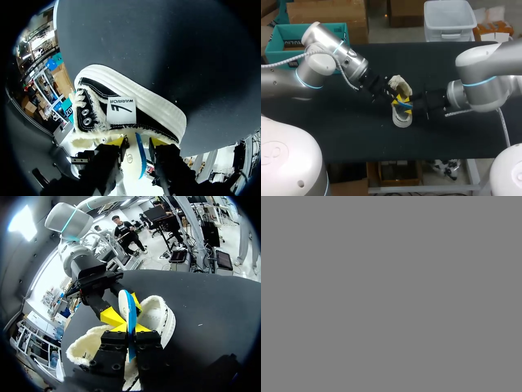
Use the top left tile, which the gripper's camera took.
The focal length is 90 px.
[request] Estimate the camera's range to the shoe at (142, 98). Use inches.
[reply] ~4.2 inches
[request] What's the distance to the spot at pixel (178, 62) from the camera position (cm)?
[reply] ~7.1 centimeters
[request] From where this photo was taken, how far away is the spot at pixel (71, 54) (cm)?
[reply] ~18.7 centimeters
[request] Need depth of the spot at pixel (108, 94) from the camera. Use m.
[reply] ~0.114 meters
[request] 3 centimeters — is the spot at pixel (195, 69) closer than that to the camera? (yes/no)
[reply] no
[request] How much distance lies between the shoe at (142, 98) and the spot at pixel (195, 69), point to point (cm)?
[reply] ~7.0 centimeters
